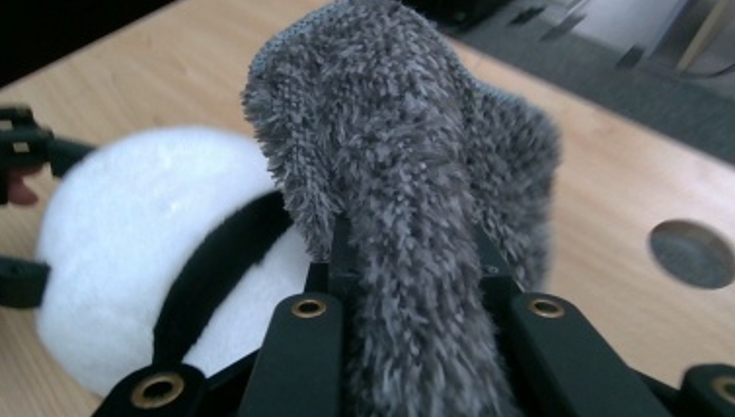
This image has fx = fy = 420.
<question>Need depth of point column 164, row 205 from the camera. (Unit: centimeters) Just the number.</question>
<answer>17.2</answer>
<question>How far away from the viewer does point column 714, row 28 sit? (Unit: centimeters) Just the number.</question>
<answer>123.0</answer>
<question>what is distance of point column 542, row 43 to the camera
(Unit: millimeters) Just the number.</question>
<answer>1450</answer>
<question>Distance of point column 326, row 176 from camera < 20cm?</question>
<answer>yes</answer>
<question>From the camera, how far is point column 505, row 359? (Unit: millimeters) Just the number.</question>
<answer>72</answer>
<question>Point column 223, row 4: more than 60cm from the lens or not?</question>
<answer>no</answer>
